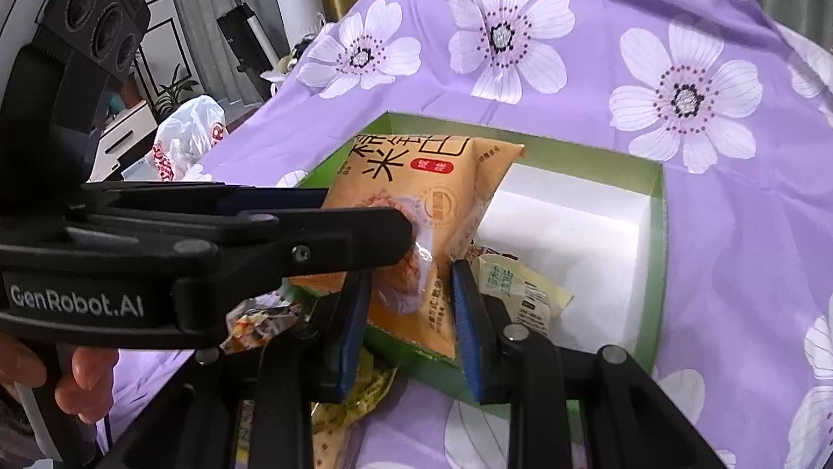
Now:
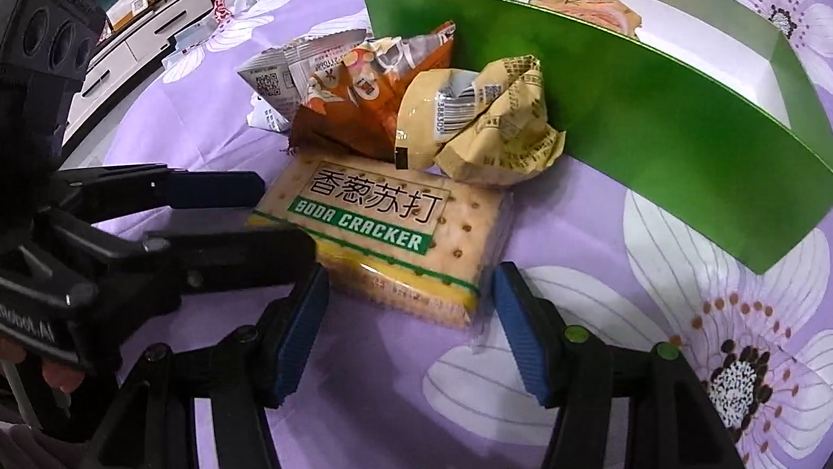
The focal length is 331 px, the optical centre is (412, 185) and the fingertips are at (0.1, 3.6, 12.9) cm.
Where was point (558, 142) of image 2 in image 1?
[387, 381]
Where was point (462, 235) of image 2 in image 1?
[322, 451]
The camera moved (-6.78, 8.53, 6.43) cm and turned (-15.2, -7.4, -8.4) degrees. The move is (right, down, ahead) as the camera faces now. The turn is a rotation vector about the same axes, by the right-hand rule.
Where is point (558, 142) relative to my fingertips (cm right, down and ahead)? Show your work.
Match in image 1: (387, 381)
Lens distortion: too large to triangulate
Depth: about 13.3 cm
Right of the camera: about 6.3 cm
Down from the camera: about -1.9 cm
From the fingertips = (right, down, depth) - fingertips = (6.3, -1.9, 13.3) - (0.1, 3.6, 12.9) = (6.2, -5.5, 0.4) cm
Is that point where the fingertips would close? no
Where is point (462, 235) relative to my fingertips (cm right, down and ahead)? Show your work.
Match in image 1: (322, 451)
Lens distortion: too large to triangulate
Depth: about 11.5 cm
Right of the camera = (x - centre x) * depth / focal length = (462 - 412) * 11.5 / 331 = 1.7 cm
Down from the camera = (y - centre y) * depth / focal length = (235 - 185) * 11.5 / 331 = 1.7 cm
From the fingertips = (right, down, depth) - fingertips = (1.7, 1.7, 11.5) - (0.1, 3.6, 12.9) = (1.6, -1.9, -1.4) cm
Is that point where the fingertips would close? no
